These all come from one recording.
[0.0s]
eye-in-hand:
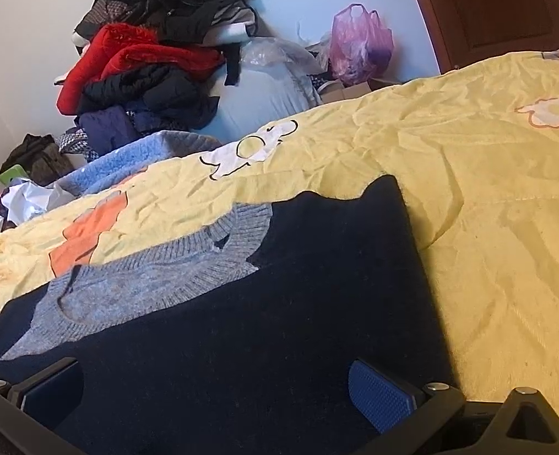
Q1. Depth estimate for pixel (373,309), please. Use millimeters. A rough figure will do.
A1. 166 mm

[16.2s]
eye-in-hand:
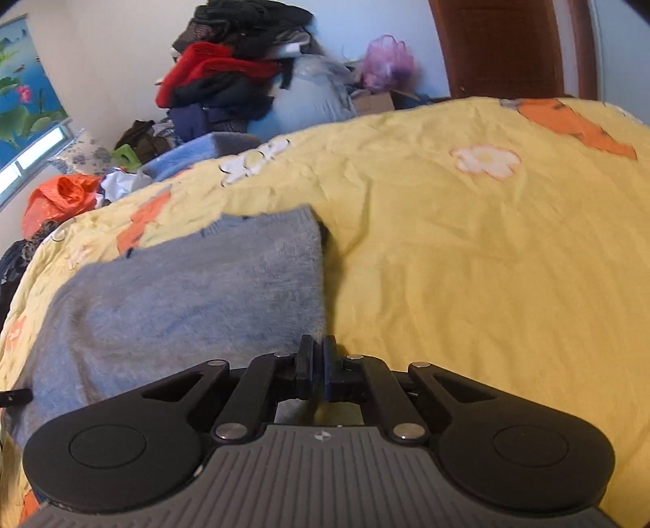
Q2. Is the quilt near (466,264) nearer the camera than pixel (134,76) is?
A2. Yes

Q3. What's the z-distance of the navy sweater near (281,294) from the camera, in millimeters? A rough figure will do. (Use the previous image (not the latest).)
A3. 196 mm

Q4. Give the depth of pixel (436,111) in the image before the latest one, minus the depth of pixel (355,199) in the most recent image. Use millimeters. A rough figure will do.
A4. 74 mm

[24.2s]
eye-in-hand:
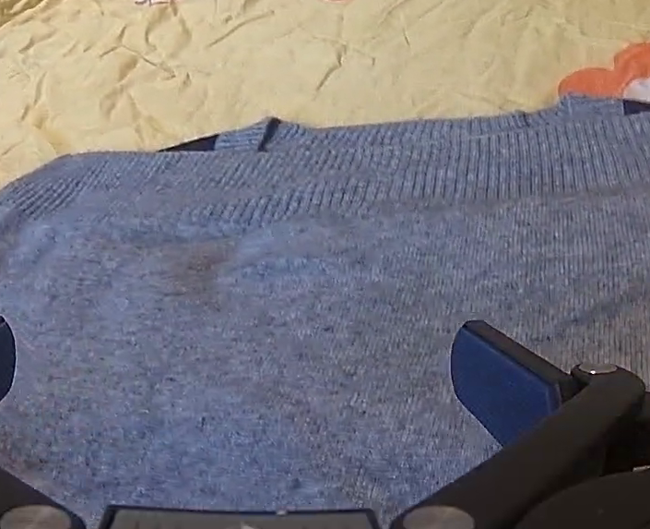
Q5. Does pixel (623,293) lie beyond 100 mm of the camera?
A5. Yes

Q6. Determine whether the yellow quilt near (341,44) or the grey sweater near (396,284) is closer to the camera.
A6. The grey sweater

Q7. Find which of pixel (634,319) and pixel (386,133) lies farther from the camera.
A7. Pixel (386,133)

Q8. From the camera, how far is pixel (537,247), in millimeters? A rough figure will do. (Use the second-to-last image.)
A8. 153 mm

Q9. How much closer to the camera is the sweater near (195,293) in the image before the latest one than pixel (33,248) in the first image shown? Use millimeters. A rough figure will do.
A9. 237 mm

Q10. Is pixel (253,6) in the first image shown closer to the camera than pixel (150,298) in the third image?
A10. No

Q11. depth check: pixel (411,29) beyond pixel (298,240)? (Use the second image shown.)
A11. Yes

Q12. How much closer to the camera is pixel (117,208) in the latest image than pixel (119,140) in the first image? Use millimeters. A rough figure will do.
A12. 990 mm

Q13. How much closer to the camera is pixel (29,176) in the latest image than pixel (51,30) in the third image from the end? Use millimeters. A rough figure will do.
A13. 1569 mm

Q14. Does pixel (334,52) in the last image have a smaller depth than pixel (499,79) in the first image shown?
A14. No

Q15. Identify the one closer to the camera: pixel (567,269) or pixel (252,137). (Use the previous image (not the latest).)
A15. Pixel (567,269)

